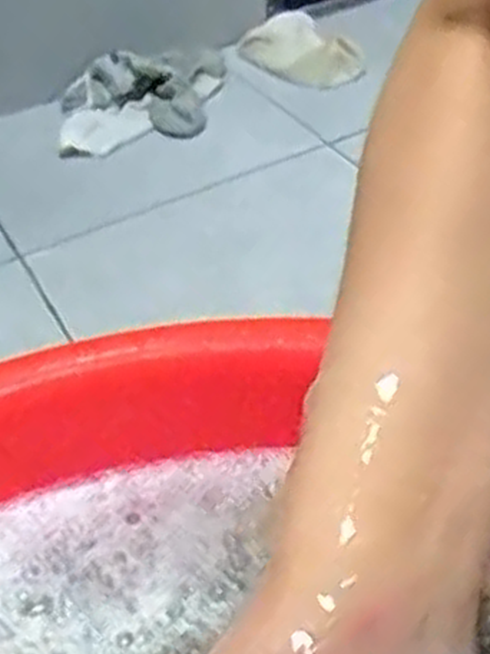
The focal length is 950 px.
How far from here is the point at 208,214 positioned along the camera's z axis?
79.5cm

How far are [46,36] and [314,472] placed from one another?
0.972m

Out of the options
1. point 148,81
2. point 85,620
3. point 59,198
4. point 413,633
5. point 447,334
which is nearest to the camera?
point 413,633

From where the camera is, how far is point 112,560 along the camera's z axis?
400mm

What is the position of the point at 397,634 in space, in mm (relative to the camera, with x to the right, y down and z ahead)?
(39, 78, 246)

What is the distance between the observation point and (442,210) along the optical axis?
0.948 ft

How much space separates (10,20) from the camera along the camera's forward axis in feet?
3.508

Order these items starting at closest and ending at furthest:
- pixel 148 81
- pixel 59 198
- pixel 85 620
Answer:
1. pixel 85 620
2. pixel 59 198
3. pixel 148 81

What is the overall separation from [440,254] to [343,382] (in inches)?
1.93

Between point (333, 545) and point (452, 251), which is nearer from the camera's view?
point (333, 545)

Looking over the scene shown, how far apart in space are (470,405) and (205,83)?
29.30 inches

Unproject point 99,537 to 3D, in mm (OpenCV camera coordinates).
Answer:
(-61, 88, 408)

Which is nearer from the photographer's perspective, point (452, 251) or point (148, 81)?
point (452, 251)

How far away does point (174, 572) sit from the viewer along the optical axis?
38.9cm

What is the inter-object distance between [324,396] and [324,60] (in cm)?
74.1

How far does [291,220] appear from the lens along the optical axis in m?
0.784

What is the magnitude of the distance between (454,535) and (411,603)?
0.079ft

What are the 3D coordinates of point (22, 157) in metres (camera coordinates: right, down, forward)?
(-0.207, -0.159, 0.886)

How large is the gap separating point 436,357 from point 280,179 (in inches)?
22.08

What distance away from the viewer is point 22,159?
2.884ft

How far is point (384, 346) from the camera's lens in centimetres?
27.8

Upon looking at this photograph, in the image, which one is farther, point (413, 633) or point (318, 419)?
point (318, 419)

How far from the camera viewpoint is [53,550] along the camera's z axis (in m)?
0.404
